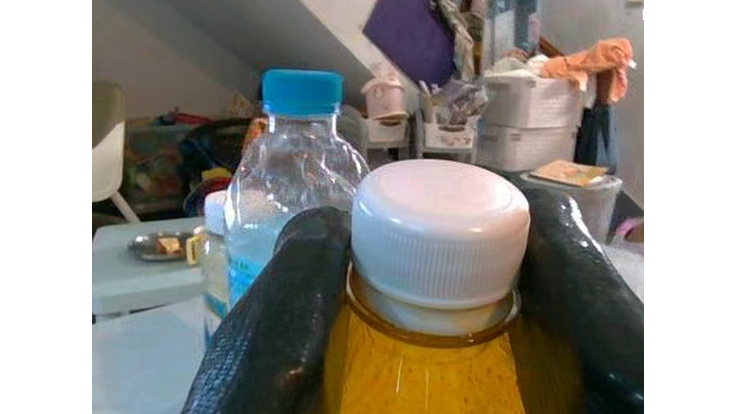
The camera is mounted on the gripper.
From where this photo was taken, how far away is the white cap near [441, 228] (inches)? 2.6 in
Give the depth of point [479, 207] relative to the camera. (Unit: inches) 2.8 in
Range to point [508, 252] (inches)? 2.7 in
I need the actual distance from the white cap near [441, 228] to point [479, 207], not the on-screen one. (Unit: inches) 0.3 in
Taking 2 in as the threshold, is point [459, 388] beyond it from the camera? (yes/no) Yes
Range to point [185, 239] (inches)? 49.2 in
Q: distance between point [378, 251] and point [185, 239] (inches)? 49.9 in
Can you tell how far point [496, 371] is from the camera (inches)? 3.1 in
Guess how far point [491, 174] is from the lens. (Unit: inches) 3.3 in
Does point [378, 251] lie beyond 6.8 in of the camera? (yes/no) No
